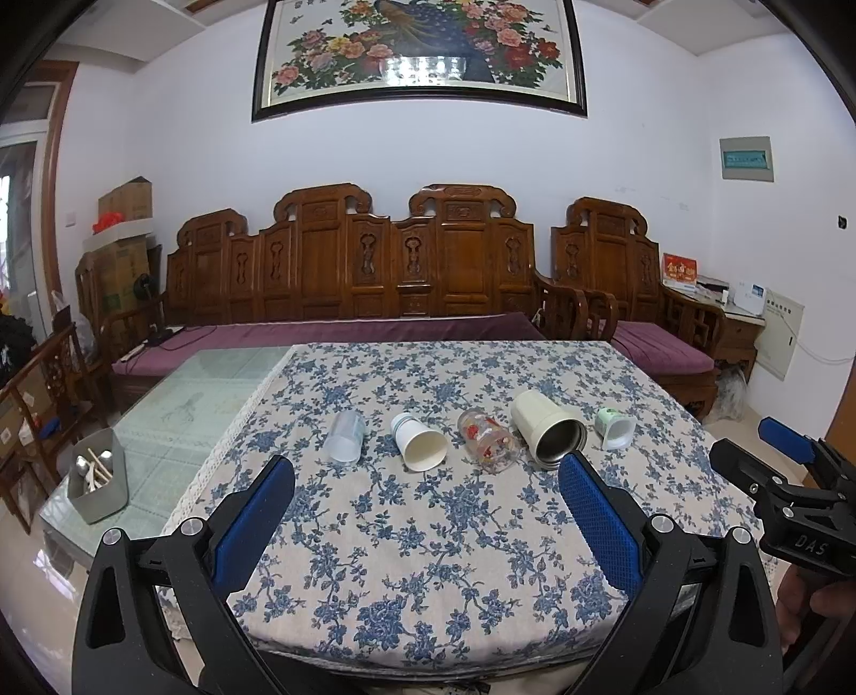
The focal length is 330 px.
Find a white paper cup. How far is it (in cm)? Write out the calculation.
Pixel: (423, 447)
Opposite edges: (398, 448), (437, 431)
Size in pixels = √((437 - 398)² + (448 - 431)²) = 43 px
Real size ≈ 6.2 cm
Distance from the camera = focal length · real size / size in pixels = 330 · 6.2 / 43 = 47.6 cm
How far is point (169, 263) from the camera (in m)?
1.49
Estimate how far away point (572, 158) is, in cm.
137.9
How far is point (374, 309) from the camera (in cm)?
156.8
